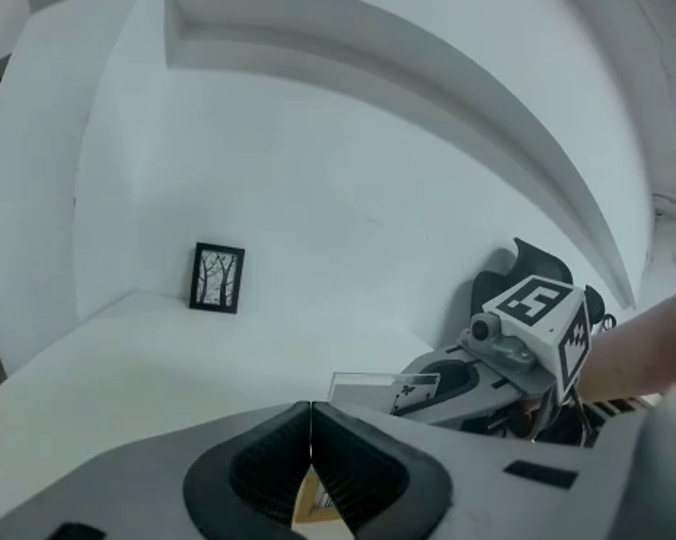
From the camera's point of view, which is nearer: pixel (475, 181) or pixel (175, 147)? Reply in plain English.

Pretty sure it's pixel (175, 147).

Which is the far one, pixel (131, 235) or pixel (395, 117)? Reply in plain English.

pixel (395, 117)

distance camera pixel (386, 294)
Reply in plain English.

It's about 613 millimetres away.

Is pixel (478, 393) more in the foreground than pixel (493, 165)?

Yes

